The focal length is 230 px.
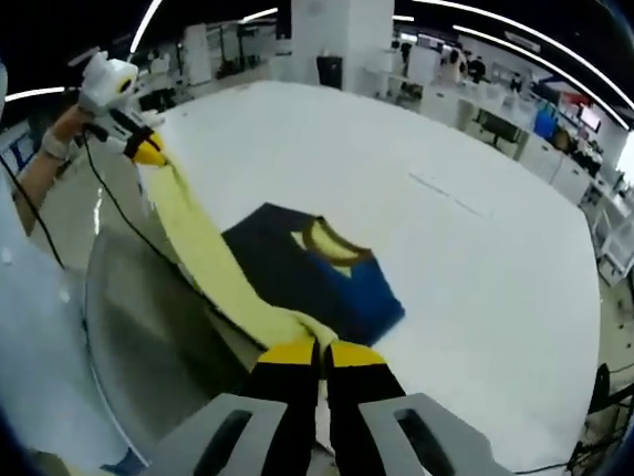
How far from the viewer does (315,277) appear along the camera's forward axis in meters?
0.367

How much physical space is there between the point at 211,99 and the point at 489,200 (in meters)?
1.674

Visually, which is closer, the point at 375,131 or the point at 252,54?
the point at 375,131

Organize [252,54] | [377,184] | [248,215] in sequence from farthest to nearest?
[252,54], [377,184], [248,215]

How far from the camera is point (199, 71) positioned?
413.4cm

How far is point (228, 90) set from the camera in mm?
1451

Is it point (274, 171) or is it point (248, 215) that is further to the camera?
point (274, 171)

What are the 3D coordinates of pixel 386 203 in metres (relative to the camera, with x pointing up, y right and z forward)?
(0.077, 0.153, 0.496)

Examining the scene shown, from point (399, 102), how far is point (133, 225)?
3.134m

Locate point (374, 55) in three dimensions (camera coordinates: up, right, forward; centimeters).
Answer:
(210.6, 65.0, 205.0)

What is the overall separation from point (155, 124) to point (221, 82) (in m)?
4.896

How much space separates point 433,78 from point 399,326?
99.94 inches

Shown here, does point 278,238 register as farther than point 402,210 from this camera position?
No

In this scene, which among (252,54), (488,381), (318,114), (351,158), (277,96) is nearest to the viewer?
(488,381)

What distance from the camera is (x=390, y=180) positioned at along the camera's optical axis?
1.817 ft

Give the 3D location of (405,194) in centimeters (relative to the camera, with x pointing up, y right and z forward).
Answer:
(10.3, 20.8, 52.0)

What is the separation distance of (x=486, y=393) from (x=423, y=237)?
1.027 feet

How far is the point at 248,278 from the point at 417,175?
49.8 centimetres

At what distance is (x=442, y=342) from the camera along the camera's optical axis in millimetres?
285

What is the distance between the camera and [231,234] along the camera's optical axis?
0.430 m

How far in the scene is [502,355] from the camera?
0.827 ft

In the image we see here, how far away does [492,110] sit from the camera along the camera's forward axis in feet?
4.957

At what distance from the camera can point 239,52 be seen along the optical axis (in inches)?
167.70
